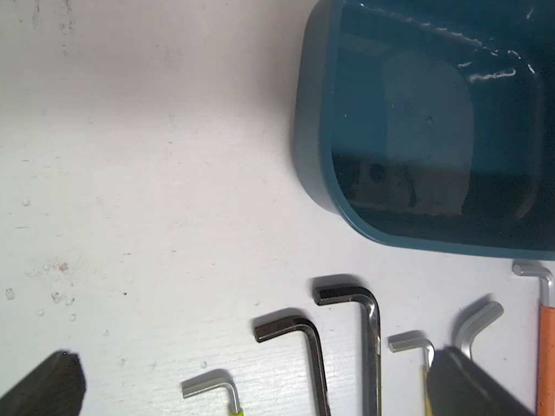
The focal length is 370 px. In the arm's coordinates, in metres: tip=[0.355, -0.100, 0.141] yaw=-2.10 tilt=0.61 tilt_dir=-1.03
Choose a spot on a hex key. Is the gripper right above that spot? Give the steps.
Hex key: at (294, 323)
Going straight down, the gripper lands at: (189, 261)
Gap right in the picture ≈ 0.066 m
Gap up in the picture ≈ -0.039 m
Picture right, in the arm's axes = (cos(yaw), sin(yaw)) = (cos(-2.10), sin(-2.10)) = (-0.505, -0.863)
Picture up, in the arm's axes = (-sin(yaw), cos(yaw)) = (0.863, -0.505)
Move = gap right × picture right + gap up × picture up = 0.066 × (-0.505, -0.863) + (-0.039) × (0.863, -0.505) = (-0.067, -0.037) m
Goal = tip + move = (0.355, -0.100) + (-0.067, -0.037) = (0.288, -0.137) m
Distance to move = √((-0.067)² + (-0.037)²) = 0.077 m
Lined up (within 0.02 m)? 0.077 ≥ 0.02, so no
